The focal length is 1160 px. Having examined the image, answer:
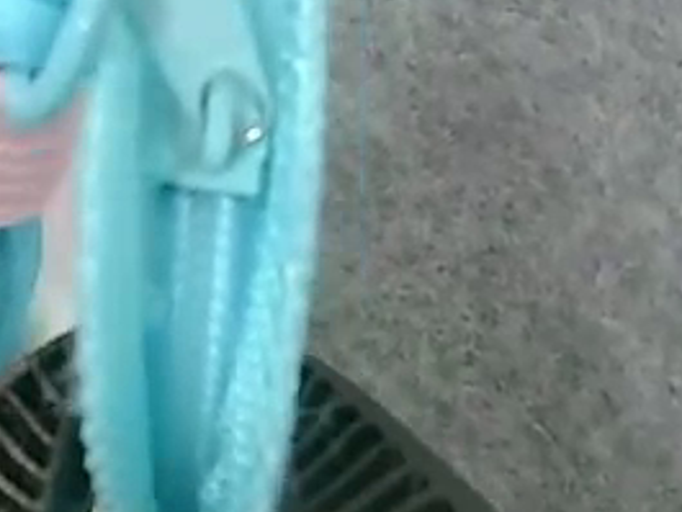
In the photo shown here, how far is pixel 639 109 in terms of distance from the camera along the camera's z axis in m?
0.366

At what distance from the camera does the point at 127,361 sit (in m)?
0.109

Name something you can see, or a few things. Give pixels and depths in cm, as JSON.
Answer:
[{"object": "pouch", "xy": [199, 145], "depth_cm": 10.9}]

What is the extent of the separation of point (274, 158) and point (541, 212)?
240 millimetres

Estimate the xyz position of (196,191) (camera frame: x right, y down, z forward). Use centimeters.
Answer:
(-1.4, -0.6, 11.1)

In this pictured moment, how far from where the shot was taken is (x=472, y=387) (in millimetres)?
316

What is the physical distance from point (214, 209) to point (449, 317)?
215 millimetres

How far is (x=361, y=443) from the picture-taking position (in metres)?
0.116

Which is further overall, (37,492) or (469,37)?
(469,37)

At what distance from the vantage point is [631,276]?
13.52 inches

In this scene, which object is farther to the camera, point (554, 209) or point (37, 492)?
point (554, 209)

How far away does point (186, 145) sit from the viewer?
109 millimetres

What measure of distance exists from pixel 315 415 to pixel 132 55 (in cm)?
4.2

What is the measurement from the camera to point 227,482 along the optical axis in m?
0.115

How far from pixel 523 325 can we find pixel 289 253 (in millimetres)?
224

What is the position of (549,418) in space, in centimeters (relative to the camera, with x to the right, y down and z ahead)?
(5.5, 4.3, 32.0)

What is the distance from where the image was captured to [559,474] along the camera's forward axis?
315 millimetres
